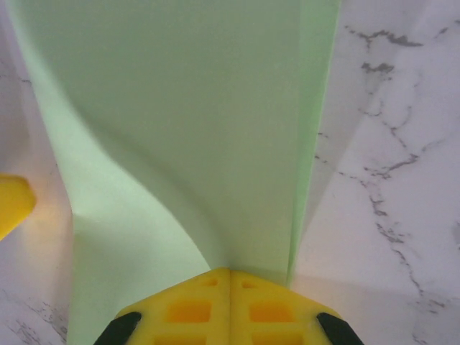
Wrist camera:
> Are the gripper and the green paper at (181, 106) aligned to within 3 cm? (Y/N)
N
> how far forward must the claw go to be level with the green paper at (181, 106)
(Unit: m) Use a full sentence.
In the pointing direction, the distance still to close between the jaws and the green paper at (181, 106) is 0.019 m.
